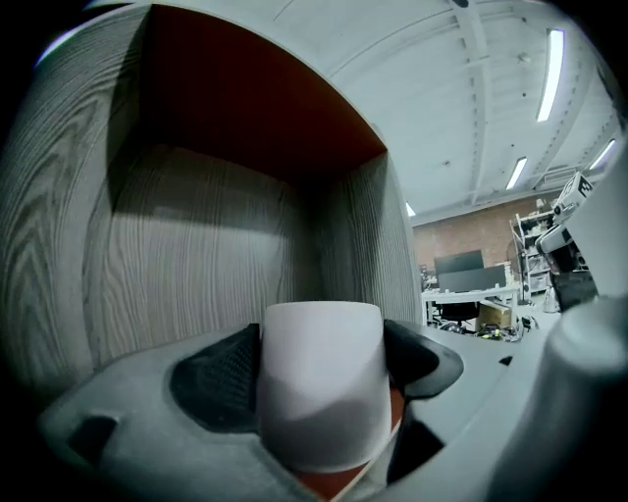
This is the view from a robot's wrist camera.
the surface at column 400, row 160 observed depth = 208 cm.
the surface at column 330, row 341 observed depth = 7 cm.
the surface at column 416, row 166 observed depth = 220 cm.
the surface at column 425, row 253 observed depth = 399 cm.
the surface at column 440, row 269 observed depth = 158 cm.
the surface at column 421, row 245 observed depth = 410 cm.
